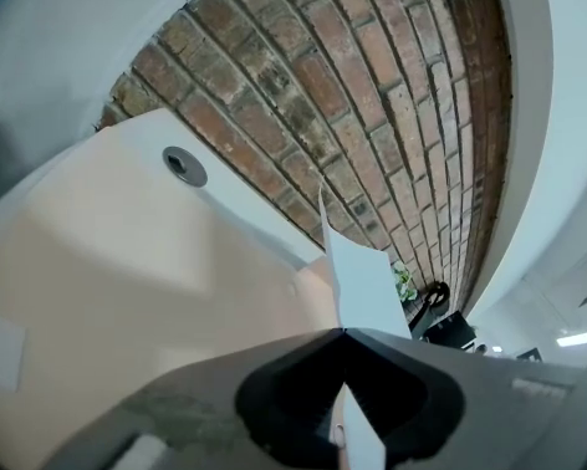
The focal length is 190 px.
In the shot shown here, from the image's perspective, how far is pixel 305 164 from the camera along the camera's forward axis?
34.3 centimetres

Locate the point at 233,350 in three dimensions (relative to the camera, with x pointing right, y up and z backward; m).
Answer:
(-0.052, -0.092, -0.141)

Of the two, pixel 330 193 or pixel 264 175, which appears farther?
pixel 330 193

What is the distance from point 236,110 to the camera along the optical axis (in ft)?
0.874

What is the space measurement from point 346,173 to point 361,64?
0.206 metres

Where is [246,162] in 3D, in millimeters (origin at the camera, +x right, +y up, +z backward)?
(-86, 127, -326)

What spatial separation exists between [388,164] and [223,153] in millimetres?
333

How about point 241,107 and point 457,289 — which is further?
point 457,289

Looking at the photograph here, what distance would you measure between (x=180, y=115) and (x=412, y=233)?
655mm

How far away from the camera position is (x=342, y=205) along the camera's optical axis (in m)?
0.420

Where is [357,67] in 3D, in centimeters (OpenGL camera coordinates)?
(8.9, 27.5, -23.3)

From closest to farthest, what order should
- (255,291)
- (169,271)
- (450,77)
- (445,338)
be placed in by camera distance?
(169,271) < (255,291) < (450,77) < (445,338)

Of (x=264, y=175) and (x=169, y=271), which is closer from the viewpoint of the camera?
(x=169, y=271)

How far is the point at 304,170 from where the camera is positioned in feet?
1.154

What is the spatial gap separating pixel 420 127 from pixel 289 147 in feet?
0.933

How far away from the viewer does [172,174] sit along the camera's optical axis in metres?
0.199

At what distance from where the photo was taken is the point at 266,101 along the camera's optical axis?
263 millimetres

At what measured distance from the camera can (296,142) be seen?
314mm

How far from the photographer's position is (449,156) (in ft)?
1.164

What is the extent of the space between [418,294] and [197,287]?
1.126 m

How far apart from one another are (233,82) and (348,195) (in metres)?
0.308

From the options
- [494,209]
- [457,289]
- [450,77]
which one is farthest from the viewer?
[457,289]

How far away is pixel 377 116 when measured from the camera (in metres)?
0.290
